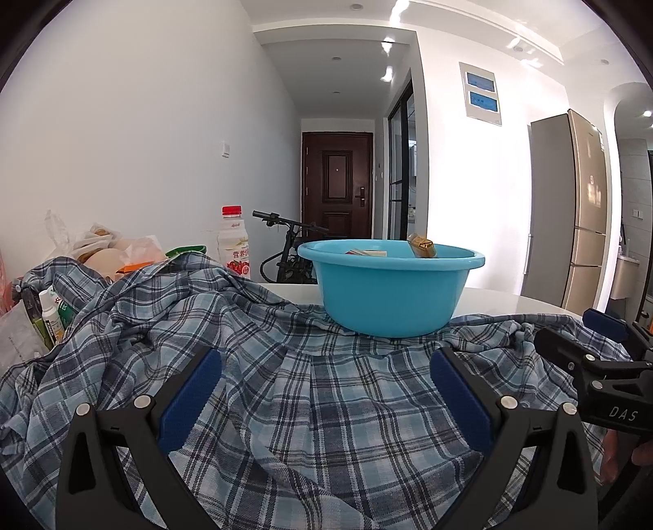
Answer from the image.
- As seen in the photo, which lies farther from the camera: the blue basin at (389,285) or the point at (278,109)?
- The point at (278,109)
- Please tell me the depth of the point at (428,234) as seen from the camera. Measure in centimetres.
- 157.3 cm
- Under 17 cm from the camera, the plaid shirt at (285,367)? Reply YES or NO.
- NO
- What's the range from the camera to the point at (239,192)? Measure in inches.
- 61.3 in
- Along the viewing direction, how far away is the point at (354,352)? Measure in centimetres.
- 32.0 cm
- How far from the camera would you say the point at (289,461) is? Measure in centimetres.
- 15.7 cm
